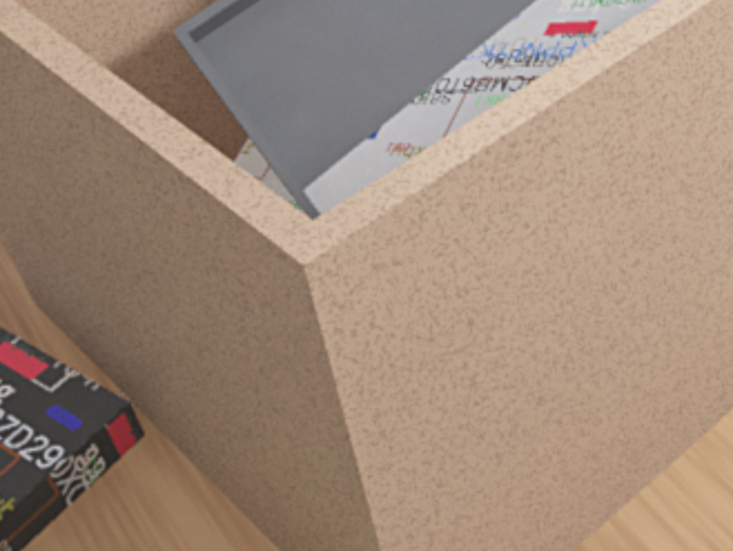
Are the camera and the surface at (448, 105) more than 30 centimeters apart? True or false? True.
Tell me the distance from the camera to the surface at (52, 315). Approx. 61.2 centimeters.
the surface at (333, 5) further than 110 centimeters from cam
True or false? False.
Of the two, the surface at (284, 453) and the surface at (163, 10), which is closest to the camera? The surface at (284, 453).
